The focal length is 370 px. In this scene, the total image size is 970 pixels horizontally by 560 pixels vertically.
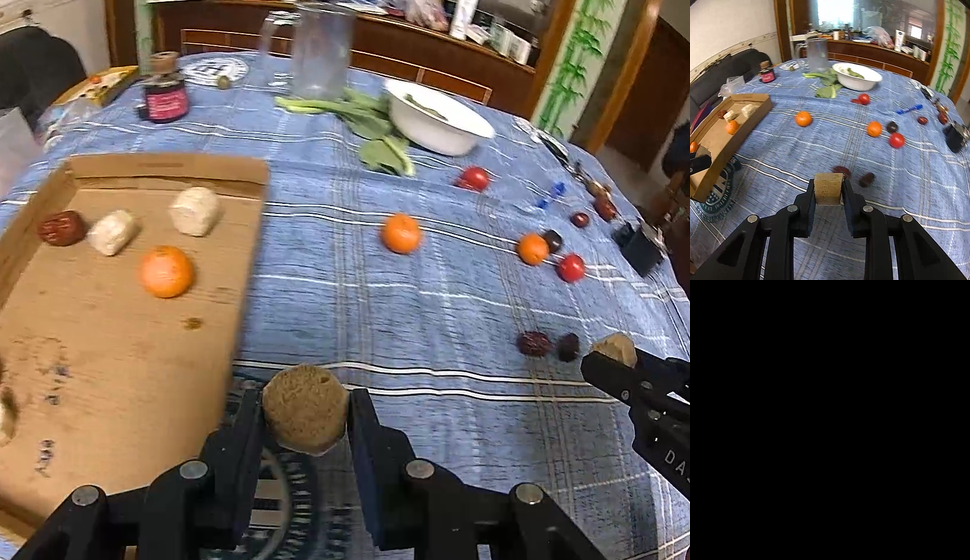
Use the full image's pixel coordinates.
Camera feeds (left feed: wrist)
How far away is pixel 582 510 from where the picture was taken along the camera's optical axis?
17.7 centimetres

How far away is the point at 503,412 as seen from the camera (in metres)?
0.22

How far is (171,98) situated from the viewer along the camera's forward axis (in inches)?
14.38

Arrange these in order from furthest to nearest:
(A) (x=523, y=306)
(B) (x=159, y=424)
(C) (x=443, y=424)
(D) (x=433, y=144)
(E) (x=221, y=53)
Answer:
1. (E) (x=221, y=53)
2. (D) (x=433, y=144)
3. (A) (x=523, y=306)
4. (C) (x=443, y=424)
5. (B) (x=159, y=424)

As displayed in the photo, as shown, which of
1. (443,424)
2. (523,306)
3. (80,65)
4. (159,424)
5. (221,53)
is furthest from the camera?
(80,65)

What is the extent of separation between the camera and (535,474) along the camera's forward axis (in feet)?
0.63

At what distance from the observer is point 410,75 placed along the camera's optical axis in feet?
2.90

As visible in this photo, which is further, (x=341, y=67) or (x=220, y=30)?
(x=220, y=30)

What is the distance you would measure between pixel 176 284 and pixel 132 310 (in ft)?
0.12

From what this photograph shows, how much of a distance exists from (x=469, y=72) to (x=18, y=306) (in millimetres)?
1066

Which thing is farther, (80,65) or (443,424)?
(80,65)

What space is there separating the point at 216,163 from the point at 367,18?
79.5cm

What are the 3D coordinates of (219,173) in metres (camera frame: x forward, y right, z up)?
(0.286, -0.104, 0.092)

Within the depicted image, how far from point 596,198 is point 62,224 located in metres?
0.67

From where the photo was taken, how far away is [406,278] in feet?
0.91

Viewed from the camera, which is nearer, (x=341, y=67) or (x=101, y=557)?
(x=101, y=557)

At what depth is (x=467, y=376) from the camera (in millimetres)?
232

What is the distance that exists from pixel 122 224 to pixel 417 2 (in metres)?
0.95

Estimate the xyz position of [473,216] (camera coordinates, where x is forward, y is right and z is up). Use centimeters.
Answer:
(35.9, 13.4, 6.7)

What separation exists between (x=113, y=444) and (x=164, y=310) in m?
0.10

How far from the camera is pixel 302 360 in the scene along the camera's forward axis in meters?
0.22

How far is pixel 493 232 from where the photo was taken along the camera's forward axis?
13.70 inches

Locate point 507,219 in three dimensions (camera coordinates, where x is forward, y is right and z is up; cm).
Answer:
(37.1, 18.0, 6.7)
